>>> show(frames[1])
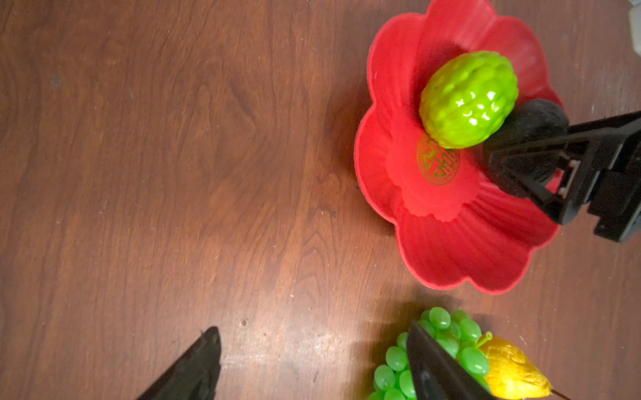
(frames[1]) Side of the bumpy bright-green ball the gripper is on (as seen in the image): left
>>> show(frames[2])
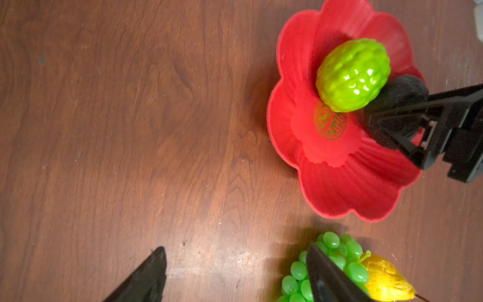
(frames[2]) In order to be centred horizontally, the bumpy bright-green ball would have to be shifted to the left.
